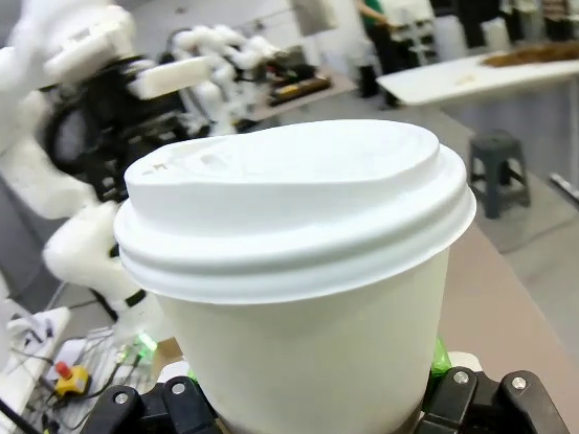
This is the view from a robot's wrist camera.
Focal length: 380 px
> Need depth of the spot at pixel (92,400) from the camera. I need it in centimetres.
Roughly 79.3 cm.
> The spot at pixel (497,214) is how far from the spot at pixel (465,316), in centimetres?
That's roughly 172.9 cm.
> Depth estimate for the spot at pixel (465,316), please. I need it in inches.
Around 20.3 in.
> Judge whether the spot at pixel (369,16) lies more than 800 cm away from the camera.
No
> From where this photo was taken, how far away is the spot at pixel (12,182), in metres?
The camera is 0.673 m from the spot at pixel (12,182).
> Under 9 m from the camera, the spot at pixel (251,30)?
Yes
